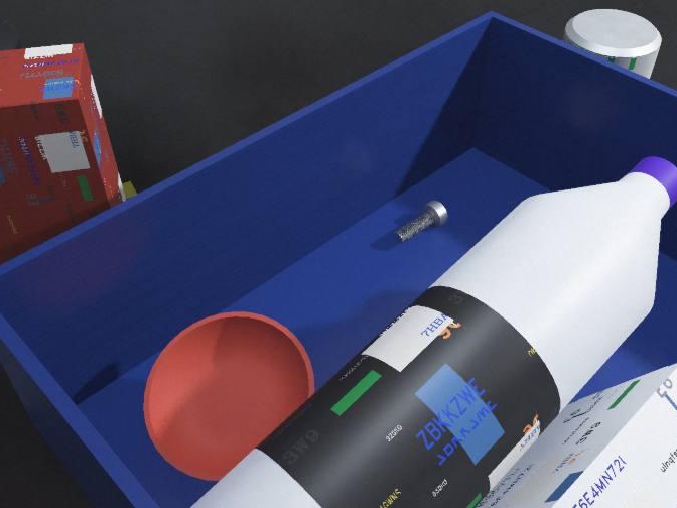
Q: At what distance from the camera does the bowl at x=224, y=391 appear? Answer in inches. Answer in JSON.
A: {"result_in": 16.6}
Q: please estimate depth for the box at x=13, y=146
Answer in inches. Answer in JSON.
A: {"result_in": 15.9}
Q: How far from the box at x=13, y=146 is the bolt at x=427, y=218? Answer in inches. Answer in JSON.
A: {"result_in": 10.9}
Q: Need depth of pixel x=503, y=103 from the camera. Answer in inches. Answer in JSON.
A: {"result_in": 22.5}
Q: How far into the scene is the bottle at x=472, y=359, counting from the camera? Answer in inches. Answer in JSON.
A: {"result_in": 12.6}
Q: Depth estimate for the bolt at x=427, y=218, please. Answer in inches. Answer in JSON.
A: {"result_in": 21.2}
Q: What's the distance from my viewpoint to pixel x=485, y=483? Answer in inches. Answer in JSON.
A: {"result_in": 12.6}
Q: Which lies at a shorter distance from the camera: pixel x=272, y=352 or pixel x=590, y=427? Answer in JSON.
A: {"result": "pixel x=590, y=427"}
